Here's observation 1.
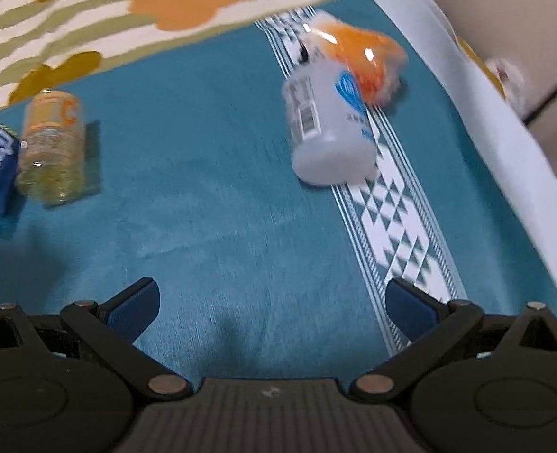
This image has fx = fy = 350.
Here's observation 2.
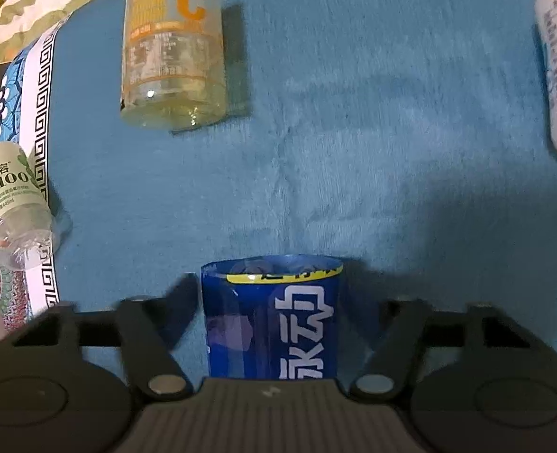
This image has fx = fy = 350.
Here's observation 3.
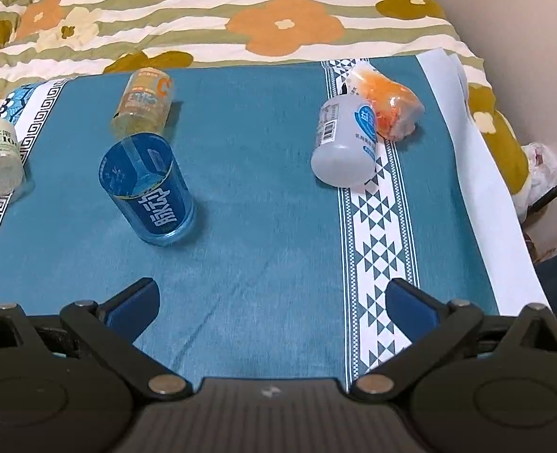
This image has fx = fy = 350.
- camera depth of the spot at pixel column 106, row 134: 38.4 centimeters
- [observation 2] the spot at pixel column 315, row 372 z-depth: 12.2 centimeters
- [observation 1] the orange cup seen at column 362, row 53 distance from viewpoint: 24.5 centimeters
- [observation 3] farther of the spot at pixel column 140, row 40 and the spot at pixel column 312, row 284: the spot at pixel column 140, row 40
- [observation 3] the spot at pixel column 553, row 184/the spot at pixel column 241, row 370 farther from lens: the spot at pixel column 553, row 184
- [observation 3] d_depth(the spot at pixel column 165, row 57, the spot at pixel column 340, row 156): 42.9 centimeters
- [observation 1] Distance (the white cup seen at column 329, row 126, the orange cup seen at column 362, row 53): 8.5 centimeters
